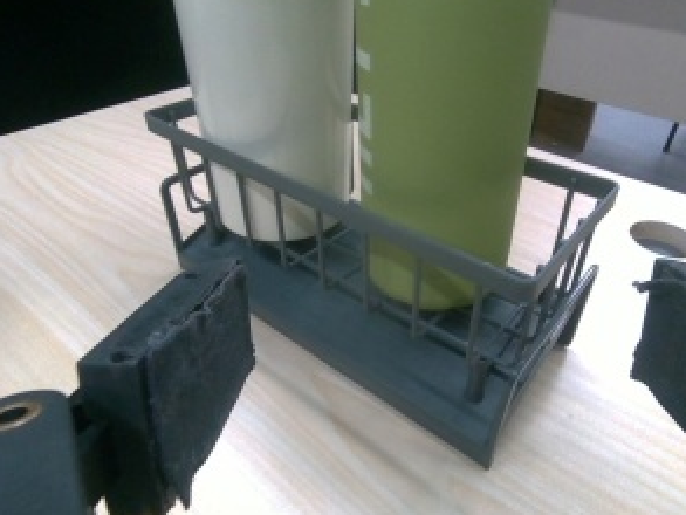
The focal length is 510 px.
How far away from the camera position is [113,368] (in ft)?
0.214

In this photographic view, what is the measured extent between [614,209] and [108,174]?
421mm

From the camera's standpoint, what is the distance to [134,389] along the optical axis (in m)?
0.066

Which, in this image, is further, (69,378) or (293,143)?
(69,378)

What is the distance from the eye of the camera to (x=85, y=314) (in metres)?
0.313

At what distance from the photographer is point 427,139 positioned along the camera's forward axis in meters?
0.178

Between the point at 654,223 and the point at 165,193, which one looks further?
the point at 654,223

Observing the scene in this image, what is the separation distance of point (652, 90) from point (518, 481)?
1.550 meters

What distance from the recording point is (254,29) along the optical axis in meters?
0.213

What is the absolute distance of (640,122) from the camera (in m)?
2.155

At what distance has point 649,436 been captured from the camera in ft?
0.740

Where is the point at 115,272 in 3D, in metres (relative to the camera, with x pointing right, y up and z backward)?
(-0.144, -0.010, -0.343)

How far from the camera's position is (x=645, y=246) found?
0.346 m

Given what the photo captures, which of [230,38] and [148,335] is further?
[230,38]

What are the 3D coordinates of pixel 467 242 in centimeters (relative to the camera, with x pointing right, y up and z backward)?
(5.0, 0.6, -20.0)

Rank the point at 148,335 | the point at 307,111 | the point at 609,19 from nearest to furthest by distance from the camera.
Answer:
the point at 148,335, the point at 307,111, the point at 609,19

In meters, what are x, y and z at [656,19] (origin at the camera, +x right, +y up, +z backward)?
(0.861, 0.654, -1.294)

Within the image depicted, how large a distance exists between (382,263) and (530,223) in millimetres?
195

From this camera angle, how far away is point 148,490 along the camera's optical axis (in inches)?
2.79

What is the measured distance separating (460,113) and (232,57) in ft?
0.354

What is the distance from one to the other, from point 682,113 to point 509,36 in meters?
1.557

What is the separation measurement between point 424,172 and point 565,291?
0.301 feet

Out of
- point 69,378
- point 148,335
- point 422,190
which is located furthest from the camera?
point 69,378
